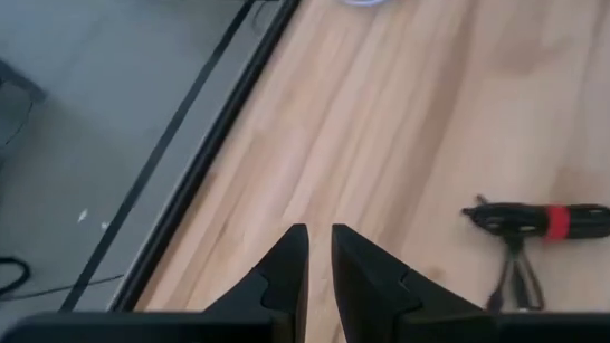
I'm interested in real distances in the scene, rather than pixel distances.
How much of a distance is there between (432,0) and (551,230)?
34.7 cm

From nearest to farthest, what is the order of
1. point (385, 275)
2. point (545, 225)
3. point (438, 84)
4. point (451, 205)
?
point (385, 275)
point (545, 225)
point (451, 205)
point (438, 84)

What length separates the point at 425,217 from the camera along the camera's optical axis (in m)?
0.381

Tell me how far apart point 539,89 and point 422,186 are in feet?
0.544

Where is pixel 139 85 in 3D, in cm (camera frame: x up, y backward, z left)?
(49.3, -203.5, 95.2)

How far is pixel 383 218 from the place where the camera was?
39.3cm

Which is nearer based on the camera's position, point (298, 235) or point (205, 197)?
point (298, 235)

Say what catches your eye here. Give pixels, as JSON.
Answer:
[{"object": "red tie", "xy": [542, 221]}]

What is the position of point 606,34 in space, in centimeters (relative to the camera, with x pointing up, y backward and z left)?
(15.0, -41.3, -32.9)

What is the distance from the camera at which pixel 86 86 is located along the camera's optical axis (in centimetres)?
219.6

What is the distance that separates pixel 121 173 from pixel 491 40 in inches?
68.46

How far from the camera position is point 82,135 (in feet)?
6.521

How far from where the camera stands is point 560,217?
313mm

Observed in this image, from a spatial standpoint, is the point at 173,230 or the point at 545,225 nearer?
the point at 545,225

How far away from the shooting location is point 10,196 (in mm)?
1936

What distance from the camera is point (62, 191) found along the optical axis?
182.5 cm

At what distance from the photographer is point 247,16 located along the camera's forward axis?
6.606ft

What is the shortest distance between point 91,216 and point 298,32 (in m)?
1.579
